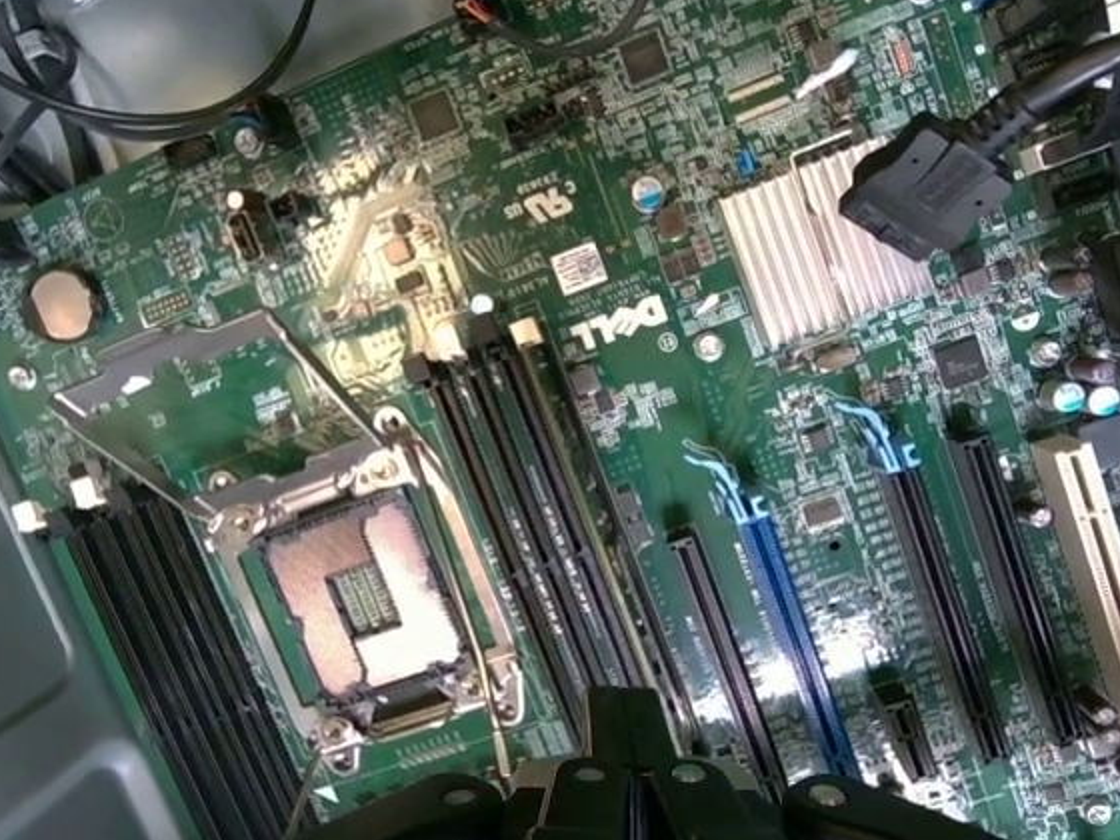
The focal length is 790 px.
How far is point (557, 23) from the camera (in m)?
0.210
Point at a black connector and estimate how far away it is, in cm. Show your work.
Location: (921, 189)
Endpoints: (876, 236), (972, 140)
Apparent size = √((972 - 876)² + (236 - 140)²) = 136 px
Real size ≈ 2.4 cm
Distance from the camera = focal length × real size / apparent size = 790 × 2.4 / 136 = 13.9 cm
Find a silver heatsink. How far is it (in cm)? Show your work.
Location: (815, 273)
Endpoints: (792, 158), (853, 321)
Apparent size = √((853 - 792)² + (321 - 158)²) = 174 px
Real size ≈ 4.5 cm
Distance from the camera = focal length × real size / apparent size = 790 × 4.5 / 174 = 20.4 cm
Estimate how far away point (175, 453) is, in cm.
23.9
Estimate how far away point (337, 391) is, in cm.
19.6
